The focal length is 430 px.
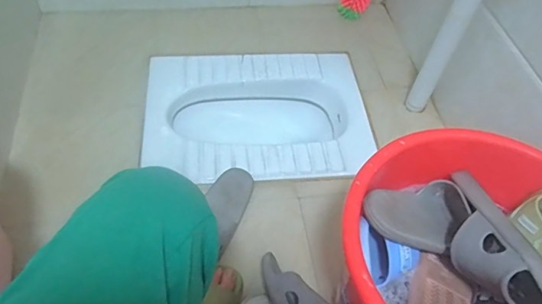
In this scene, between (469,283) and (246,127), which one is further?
(246,127)

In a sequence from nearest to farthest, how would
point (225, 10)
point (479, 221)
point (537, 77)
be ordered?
point (479, 221), point (537, 77), point (225, 10)

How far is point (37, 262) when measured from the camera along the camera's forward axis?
0.34 metres

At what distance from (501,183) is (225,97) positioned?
697 millimetres

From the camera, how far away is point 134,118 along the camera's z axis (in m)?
1.04

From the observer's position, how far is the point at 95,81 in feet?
3.56

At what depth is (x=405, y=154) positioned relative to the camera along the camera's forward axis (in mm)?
587

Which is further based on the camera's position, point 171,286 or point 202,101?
point 202,101

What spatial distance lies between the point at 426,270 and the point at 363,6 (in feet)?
2.99

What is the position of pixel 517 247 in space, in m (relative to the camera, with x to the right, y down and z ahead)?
(0.272, 0.106, 0.480)

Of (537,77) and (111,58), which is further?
(111,58)

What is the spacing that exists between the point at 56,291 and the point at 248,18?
106.0 centimetres

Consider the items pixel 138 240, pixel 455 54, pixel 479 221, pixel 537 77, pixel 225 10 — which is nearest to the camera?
pixel 138 240

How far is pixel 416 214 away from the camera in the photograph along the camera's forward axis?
0.59 m

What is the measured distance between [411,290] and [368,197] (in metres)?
0.15

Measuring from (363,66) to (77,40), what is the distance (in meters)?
0.76

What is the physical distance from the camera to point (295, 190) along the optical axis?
942 millimetres

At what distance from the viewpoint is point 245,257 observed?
834 mm

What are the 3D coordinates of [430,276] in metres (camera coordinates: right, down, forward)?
(0.215, 0.168, 0.584)

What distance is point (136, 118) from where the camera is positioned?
1043mm

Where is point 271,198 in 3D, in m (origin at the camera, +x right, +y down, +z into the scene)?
(0.000, 0.100, 0.922)

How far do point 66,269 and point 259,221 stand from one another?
0.57 metres

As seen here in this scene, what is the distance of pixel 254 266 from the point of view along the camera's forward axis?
82.4cm
